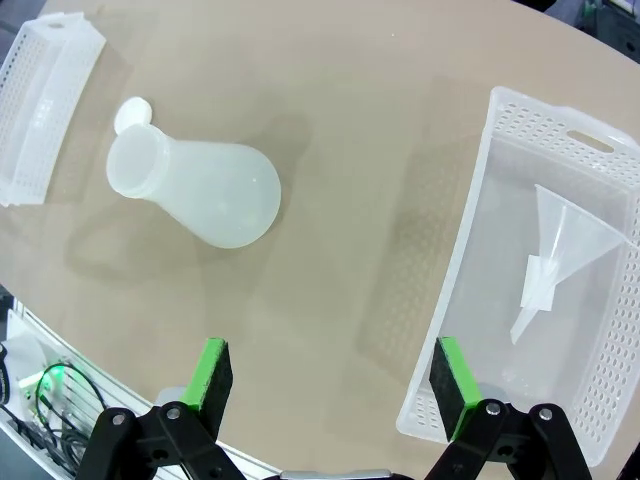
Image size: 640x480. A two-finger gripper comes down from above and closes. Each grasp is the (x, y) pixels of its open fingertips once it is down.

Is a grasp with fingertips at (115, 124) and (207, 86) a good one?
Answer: No

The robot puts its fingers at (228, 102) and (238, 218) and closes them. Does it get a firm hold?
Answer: No

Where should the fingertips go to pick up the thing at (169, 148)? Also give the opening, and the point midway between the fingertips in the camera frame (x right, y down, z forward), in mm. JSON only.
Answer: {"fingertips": [[155, 221], [193, 128]], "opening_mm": 69, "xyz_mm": [-100, -47, 229]}

